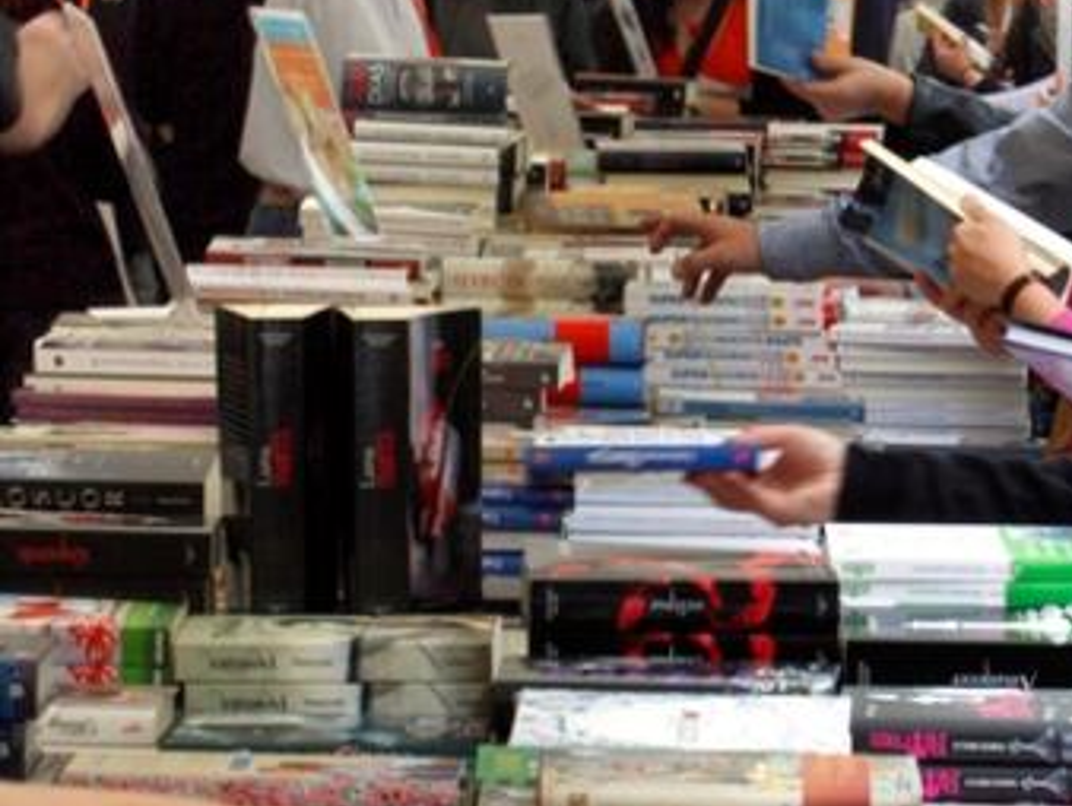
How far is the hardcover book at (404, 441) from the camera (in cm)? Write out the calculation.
Endpoints: (416, 307), (414, 612)
Actual size ~ 27.2 cm
Size in the image = sqrt((416 - 414)**2 + (612 - 307)**2) = 305 px
Focal length ~ 3270 px
Depth = focal length * actual size / size in the image = 3270 * 27.2 / 305 = 291.6 cm
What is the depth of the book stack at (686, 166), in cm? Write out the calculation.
Endpoints: (594, 165), (758, 172)
Actual size ~ 29.5 cm
Size in the image = sqrt((758 - 594)**2 + (172 - 165)**2) = 164 px
Depth = focal length * actual size / size in the image = 3270 * 29.5 / 164 = 588.2 cm
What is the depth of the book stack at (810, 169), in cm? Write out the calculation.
Endpoints: (760, 135), (880, 135)
Actual size ~ 22.3 cm
Size in the image = 880 - 760 = 120 px
Depth = focal length * actual size / size in the image = 3270 * 22.3 / 120 = 607.7 cm
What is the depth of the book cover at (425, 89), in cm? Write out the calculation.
Endpoints: (343, 84), (508, 92)
Actual size ~ 29.1 cm
Size in the image = sqrt((508 - 343)**2 + (92 - 84)**2) = 165 px
Depth = focal length * actual size / size in the image = 3270 * 29.1 / 165 = 576.7 cm
